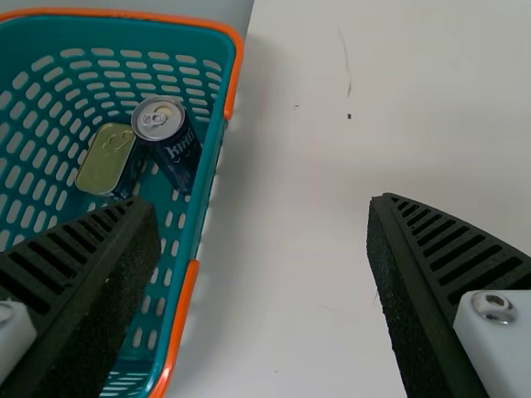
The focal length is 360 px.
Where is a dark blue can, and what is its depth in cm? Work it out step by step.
Position in the image: (160, 121)
Edges: (154, 156), (192, 128)
Span in the image = sqrt((192 - 154)**2 + (156 - 128)**2) = 47 px
Physical span ~ 5.0 cm
Distance = focal length * physical span / span in the image = 360 * 5.0 / 47 = 38.3 cm
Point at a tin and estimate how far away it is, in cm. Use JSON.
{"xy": [109, 169], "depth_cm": 44.5}
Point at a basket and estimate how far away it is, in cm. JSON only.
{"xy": [74, 69], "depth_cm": 43.9}
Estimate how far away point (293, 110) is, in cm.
38.5
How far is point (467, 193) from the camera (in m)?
0.348
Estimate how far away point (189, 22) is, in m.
0.378
